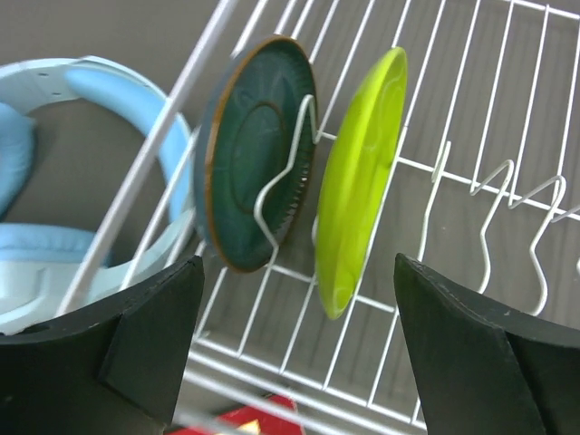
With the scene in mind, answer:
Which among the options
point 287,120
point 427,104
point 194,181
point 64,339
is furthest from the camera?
point 427,104

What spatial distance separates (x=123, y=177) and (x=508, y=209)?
30.7 centimetres

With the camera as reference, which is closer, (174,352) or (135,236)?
(174,352)

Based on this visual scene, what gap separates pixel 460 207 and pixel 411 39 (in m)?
0.163

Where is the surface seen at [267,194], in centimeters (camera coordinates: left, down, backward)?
(1.6, -1.4, -21.6)

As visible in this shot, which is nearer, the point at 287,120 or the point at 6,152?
the point at 287,120

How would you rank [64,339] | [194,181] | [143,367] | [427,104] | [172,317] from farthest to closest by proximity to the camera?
1. [427,104]
2. [194,181]
3. [172,317]
4. [143,367]
5. [64,339]

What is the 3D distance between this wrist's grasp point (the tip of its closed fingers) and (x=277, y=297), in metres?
0.116

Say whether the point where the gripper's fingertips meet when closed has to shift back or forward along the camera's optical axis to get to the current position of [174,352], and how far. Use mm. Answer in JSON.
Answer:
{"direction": "back", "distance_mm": 32}

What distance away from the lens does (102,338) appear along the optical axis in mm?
75

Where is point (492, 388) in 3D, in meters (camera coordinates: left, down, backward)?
(-0.041, 0.035, -0.072)

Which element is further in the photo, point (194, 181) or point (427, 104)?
point (427, 104)

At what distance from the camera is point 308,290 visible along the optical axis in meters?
0.259

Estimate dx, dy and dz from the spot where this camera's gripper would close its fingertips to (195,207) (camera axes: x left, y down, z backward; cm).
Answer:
(4.7, -2.4, -1.5)

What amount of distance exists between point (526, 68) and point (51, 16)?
43.5cm

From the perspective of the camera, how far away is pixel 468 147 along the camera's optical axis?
11.55 inches

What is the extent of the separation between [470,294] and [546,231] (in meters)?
0.234

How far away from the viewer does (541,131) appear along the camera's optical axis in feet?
0.980

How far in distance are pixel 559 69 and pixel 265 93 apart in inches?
11.50

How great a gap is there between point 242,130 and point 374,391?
194 millimetres

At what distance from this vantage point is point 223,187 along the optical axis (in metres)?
0.176

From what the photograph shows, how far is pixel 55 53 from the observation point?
310mm

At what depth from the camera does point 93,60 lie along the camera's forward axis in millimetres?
253

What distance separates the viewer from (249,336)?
25.1 centimetres

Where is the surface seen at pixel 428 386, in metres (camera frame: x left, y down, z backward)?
(-0.042, 0.052, -0.109)

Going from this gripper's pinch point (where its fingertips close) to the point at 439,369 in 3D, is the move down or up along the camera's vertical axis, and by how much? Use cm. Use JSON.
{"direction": "down", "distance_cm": 2.4}

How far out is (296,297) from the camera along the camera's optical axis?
258 millimetres
